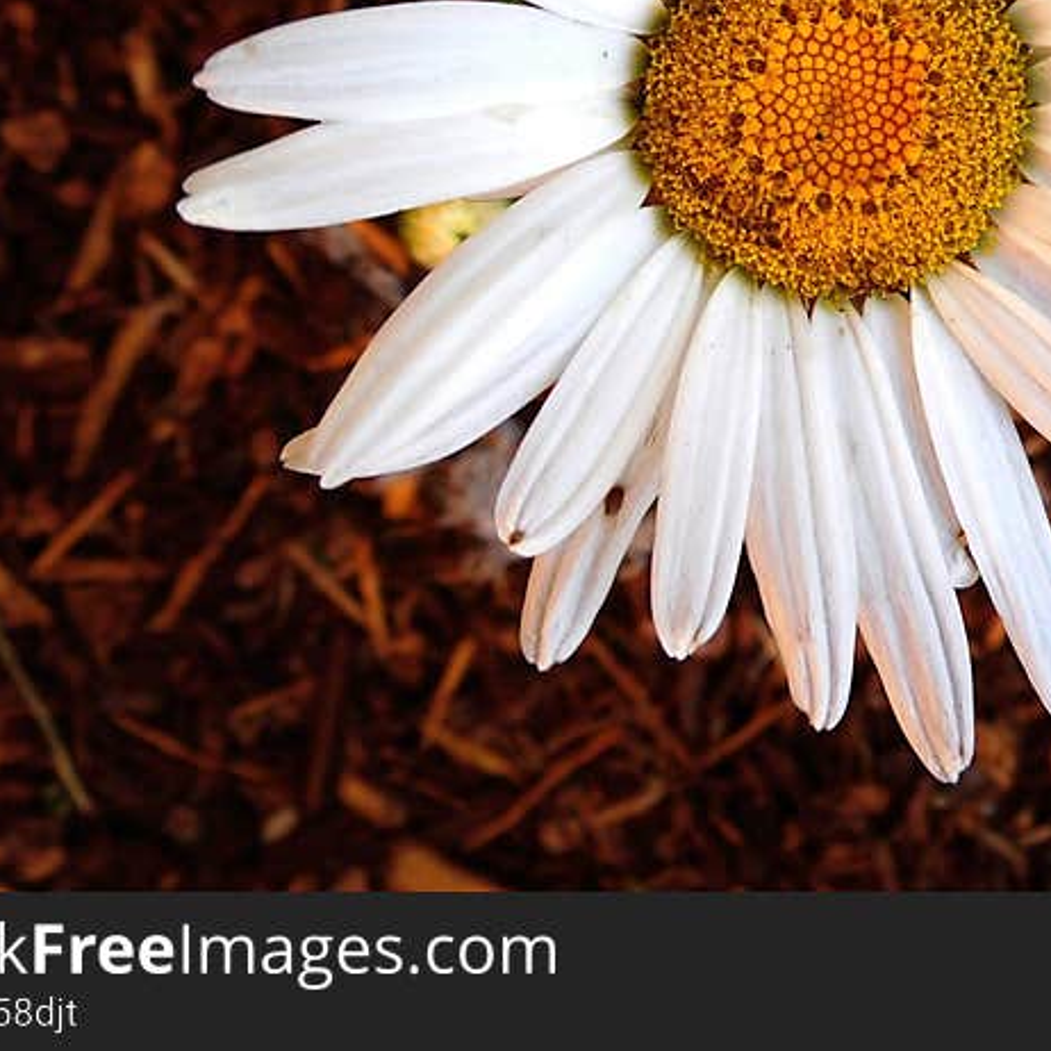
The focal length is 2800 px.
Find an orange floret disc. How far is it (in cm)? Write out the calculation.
Pixel: (836, 105)
Endpoints: (644, 101), (1027, 110)
Apparent span = √((1027 - 644)² + (110 - 101)²) = 383 px
Actual span ≈ 2.0 cm
Distance from the camera = focal length × actual span / apparent span = 2800 × 2.0 / 383 = 14.6 cm
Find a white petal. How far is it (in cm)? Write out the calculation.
Pixel: (904, 572)
Endpoints: (849, 317), (949, 781)
Apparent span = √((949 - 849)² + (781 - 317)²) = 475 px
Actual span ≈ 2.5 cm
Distance from the camera = focal length × actual span / apparent span = 2800 × 2.5 / 475 = 14.7 cm
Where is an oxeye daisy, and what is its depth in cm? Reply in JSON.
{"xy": [847, 98], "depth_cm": 14.5}
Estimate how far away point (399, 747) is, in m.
0.196
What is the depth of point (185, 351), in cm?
19.4
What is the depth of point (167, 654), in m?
0.195
